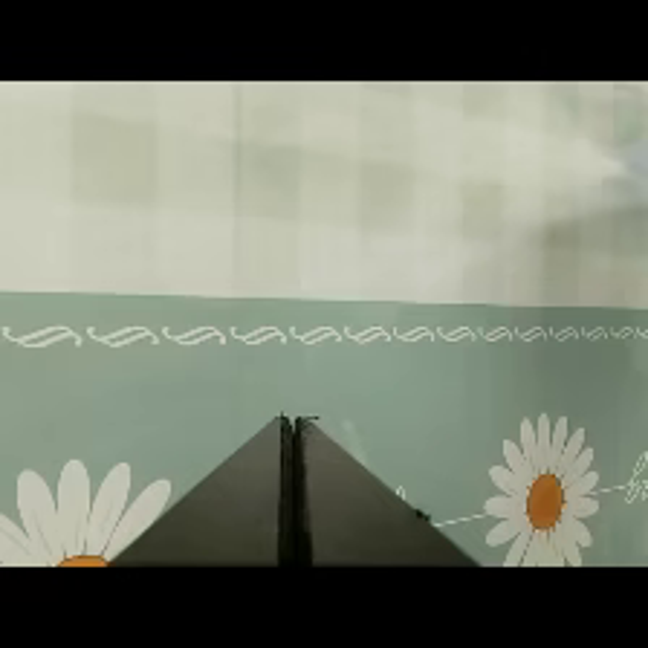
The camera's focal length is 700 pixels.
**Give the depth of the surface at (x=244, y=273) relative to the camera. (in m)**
0.343 m

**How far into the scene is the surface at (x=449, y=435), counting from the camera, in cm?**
42.0 cm

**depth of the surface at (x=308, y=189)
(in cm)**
36.3 cm

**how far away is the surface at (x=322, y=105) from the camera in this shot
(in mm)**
368 mm

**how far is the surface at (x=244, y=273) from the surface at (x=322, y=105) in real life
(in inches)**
4.0 in

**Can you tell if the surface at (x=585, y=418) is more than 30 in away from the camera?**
No

